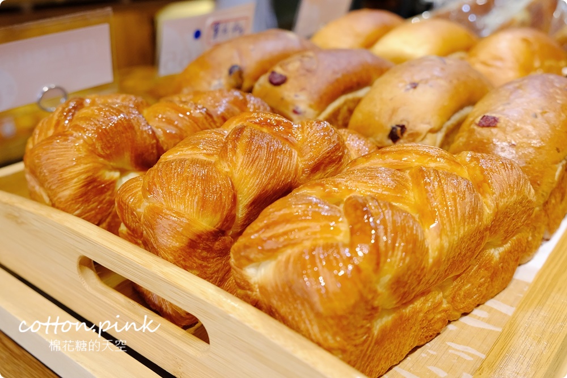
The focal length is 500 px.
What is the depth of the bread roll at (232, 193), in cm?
33.9
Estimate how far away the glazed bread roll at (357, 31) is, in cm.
79.7
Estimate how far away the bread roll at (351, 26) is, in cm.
79.7
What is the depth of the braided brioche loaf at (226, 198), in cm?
33.9
